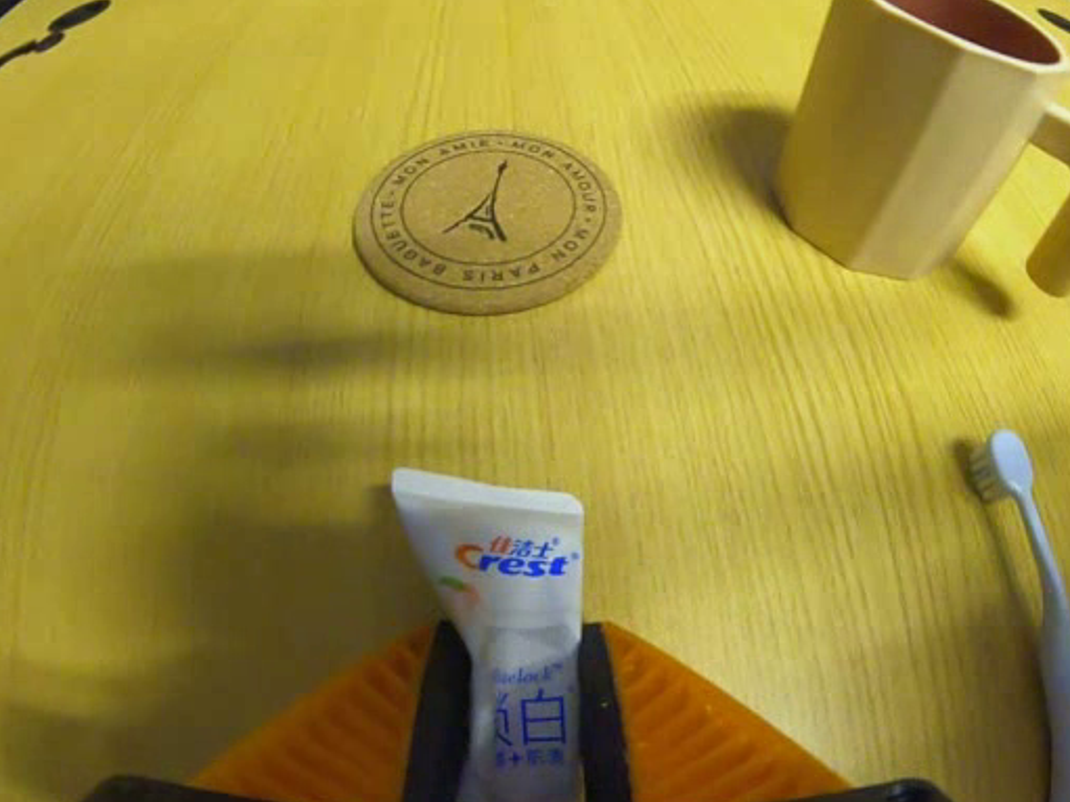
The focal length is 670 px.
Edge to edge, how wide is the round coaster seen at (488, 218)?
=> around 9.3 cm
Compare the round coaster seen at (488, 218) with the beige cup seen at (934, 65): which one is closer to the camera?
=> the beige cup
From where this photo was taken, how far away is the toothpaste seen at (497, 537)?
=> around 12.7 cm
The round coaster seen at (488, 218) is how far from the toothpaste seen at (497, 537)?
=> around 13.9 cm
